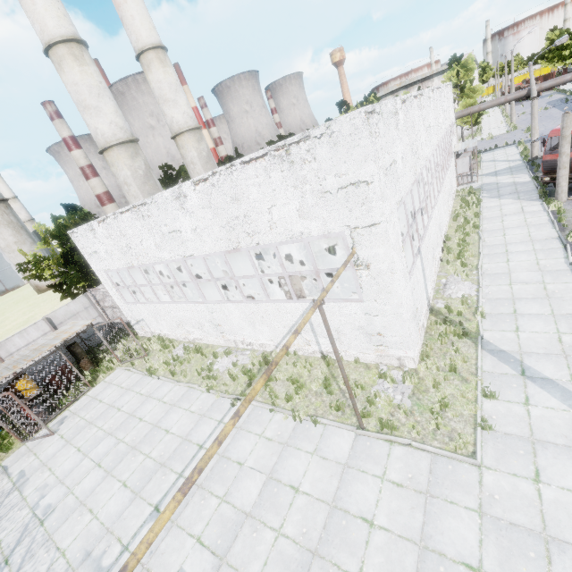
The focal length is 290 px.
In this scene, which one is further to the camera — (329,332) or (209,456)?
(329,332)

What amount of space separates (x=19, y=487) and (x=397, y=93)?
58.6 metres

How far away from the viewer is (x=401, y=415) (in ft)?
27.3

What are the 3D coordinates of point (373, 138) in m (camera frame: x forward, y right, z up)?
(6.93, 2.11, 3.58)

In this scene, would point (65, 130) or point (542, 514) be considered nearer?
point (542, 514)

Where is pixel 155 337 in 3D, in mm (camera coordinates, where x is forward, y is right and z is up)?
(18594, -8512, -3341)

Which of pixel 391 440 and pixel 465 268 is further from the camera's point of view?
pixel 465 268

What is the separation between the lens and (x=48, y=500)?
33.1 ft

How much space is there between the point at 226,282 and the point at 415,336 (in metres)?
14.7

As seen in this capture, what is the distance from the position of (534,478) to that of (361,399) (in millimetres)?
4326

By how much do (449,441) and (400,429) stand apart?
119 cm

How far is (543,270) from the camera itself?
38.6ft

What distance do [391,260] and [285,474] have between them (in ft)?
22.0

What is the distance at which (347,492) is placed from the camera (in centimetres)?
713

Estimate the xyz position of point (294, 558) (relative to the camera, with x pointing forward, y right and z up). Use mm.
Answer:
(6344, 188, -6036)

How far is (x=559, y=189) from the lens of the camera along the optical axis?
1590 cm

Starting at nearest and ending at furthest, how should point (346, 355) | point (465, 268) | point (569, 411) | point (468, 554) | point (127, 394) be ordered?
point (468, 554)
point (569, 411)
point (346, 355)
point (465, 268)
point (127, 394)

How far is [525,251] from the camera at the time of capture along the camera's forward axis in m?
13.3

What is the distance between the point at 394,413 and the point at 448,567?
3473 millimetres

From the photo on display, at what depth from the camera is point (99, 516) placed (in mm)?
8922

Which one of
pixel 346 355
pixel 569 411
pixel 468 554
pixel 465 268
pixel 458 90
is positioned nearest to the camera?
pixel 468 554

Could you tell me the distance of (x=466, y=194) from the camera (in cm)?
2261

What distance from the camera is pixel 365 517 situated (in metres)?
6.55
